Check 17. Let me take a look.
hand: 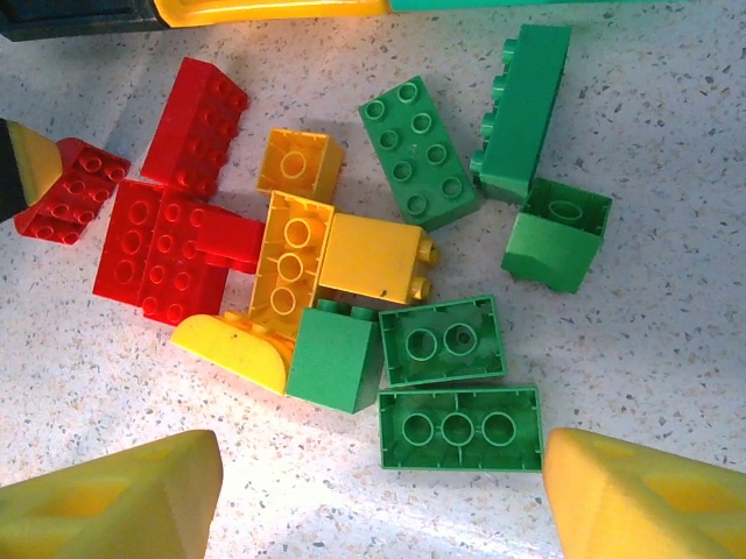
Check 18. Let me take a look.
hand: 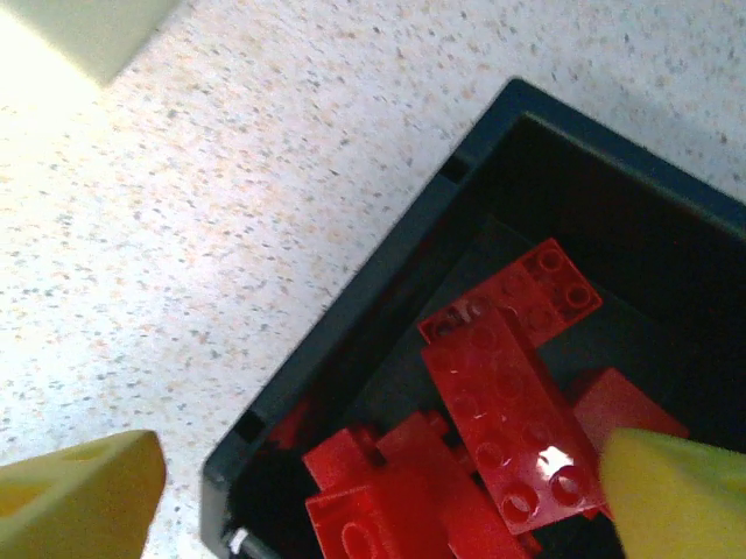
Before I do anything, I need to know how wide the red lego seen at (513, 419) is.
about 34 mm
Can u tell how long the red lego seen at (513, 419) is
about 62 mm
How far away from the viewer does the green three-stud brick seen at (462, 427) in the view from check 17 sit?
about 185 mm
